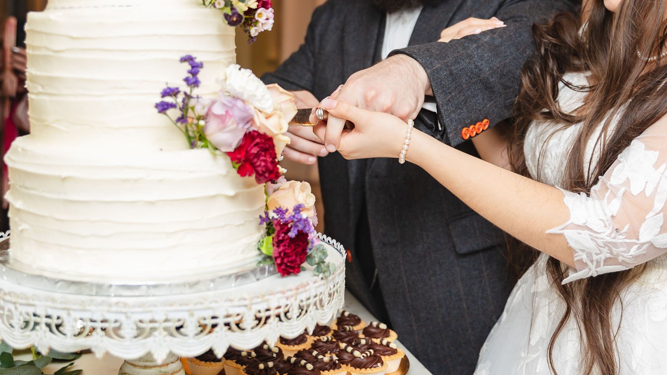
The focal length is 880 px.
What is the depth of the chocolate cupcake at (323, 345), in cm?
170.2
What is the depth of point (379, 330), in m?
1.798
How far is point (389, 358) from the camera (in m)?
1.677
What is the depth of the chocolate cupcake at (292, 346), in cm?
171.1
